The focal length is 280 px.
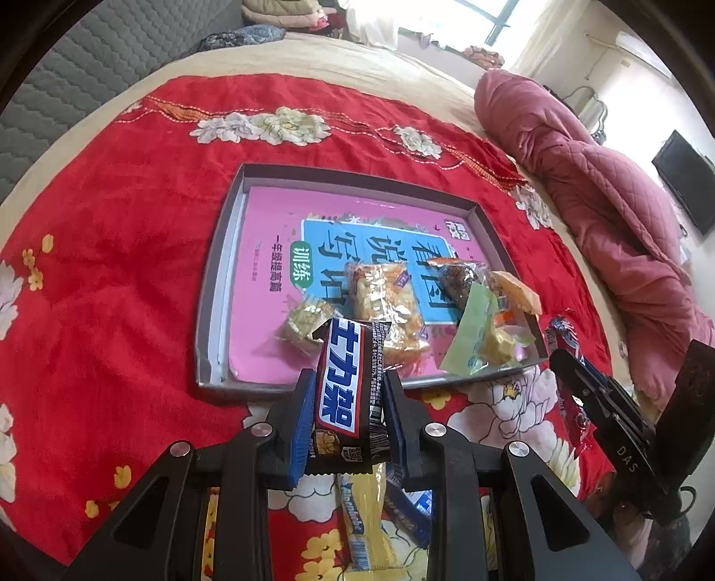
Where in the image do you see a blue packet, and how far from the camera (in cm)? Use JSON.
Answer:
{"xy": [416, 510], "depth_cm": 14.0}

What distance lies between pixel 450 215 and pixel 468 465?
1.109 ft

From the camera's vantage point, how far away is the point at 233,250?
21.6 cm

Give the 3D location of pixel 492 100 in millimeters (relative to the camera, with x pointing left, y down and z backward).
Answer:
(-399, -583, -544)

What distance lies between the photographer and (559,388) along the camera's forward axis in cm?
15.3

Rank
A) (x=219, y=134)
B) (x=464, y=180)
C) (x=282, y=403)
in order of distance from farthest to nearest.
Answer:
(x=464, y=180) → (x=219, y=134) → (x=282, y=403)

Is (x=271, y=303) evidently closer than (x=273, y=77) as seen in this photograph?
Yes

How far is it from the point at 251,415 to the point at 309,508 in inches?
2.82

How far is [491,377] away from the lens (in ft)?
0.709

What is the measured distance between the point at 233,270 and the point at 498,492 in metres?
0.221

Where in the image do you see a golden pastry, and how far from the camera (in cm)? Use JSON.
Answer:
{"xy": [384, 300], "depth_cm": 19.9}

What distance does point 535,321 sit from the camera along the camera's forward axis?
24.4cm

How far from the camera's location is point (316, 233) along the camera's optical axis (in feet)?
0.838

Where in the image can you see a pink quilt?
[603,201]

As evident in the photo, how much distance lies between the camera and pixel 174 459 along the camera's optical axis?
58 mm

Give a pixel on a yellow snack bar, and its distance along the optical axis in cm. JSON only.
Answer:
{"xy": [362, 528], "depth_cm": 12.8}

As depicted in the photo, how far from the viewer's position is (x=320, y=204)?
0.910 feet

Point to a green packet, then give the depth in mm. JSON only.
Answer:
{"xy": [474, 331], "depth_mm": 212}

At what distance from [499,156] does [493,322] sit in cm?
43.4

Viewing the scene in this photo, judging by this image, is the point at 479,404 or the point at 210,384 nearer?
the point at 210,384

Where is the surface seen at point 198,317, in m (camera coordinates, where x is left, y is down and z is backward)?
(0.096, 0.007, -0.153)

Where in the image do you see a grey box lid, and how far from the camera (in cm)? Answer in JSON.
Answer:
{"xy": [215, 277], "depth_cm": 18.5}

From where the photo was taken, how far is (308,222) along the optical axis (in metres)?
0.260
